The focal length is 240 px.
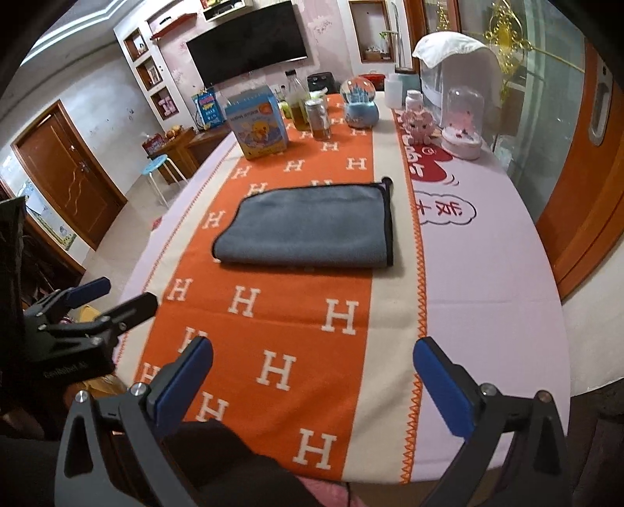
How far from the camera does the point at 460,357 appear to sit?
239 mm

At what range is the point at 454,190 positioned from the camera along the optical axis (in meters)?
0.389

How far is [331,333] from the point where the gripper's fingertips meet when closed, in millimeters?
175

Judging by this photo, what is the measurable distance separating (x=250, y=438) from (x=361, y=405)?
0.474 ft

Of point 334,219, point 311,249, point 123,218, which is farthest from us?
point 123,218

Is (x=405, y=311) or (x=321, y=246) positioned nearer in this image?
(x=405, y=311)

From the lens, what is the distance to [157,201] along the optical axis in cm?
224.1

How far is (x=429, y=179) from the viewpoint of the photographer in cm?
41.9

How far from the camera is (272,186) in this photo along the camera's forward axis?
1.655ft

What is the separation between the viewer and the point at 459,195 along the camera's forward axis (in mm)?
379

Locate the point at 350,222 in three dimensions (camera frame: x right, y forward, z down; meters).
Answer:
(0.059, 0.371, -0.072)

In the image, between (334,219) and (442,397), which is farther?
(334,219)

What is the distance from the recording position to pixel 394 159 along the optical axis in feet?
1.555

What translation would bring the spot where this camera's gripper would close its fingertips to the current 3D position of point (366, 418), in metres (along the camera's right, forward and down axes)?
(0.059, 0.098, 0.134)

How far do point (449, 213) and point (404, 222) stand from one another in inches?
3.58

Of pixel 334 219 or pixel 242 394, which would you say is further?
pixel 334 219

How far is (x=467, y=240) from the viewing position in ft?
1.067

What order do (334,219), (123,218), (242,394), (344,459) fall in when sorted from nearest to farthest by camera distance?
1. (344,459)
2. (242,394)
3. (334,219)
4. (123,218)

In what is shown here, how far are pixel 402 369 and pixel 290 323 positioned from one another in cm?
15.7

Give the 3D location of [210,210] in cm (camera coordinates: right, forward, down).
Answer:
(-24.0, 51.2, -13.7)

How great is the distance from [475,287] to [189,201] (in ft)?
2.186

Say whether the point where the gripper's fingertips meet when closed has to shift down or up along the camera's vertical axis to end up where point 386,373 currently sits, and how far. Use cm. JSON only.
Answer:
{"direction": "down", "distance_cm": 8.7}

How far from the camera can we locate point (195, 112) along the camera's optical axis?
2.013 m

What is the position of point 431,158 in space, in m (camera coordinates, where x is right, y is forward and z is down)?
(0.270, 0.456, -0.250)

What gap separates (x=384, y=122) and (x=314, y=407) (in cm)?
72.1

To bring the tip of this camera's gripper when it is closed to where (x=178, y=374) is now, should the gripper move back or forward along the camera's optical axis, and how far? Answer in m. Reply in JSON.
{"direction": "back", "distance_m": 0.052}

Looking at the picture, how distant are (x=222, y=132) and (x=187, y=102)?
747 mm
